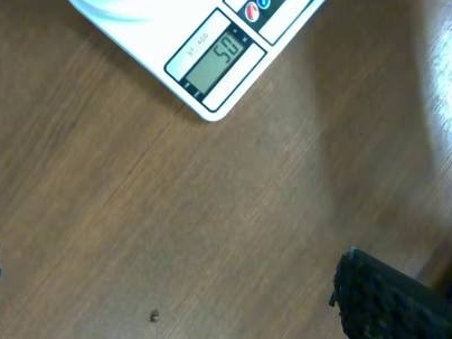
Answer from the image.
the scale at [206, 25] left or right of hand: right
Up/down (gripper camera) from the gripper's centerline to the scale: up
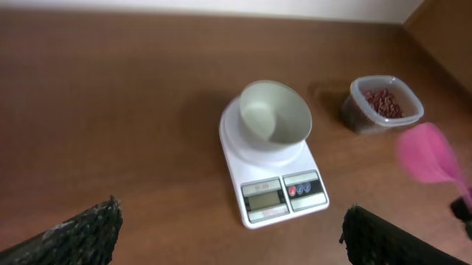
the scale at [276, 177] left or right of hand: right
